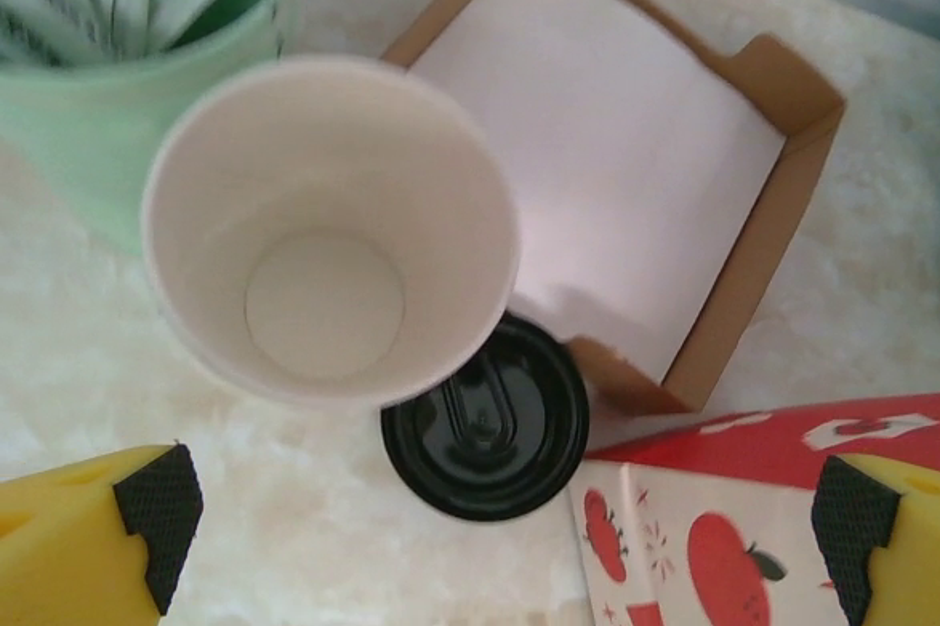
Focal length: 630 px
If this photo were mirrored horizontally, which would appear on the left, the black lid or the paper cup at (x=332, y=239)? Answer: the black lid
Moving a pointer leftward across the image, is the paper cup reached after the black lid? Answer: yes
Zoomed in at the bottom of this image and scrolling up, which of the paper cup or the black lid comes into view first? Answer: the black lid
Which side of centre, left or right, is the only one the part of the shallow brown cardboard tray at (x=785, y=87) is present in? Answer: right
